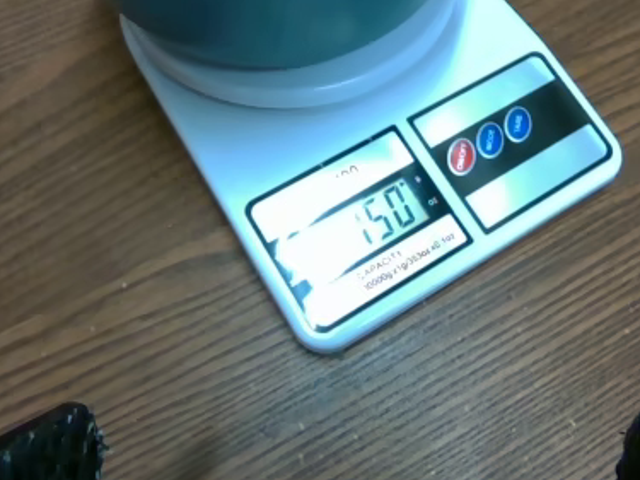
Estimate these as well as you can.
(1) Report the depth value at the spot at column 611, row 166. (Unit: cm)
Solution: 21.3
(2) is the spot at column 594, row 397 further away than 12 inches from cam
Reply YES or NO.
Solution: NO
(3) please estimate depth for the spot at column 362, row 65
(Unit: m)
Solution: 0.209
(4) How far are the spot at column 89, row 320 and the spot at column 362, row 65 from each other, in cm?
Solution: 14.1
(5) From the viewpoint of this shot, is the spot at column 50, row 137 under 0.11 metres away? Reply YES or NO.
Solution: NO
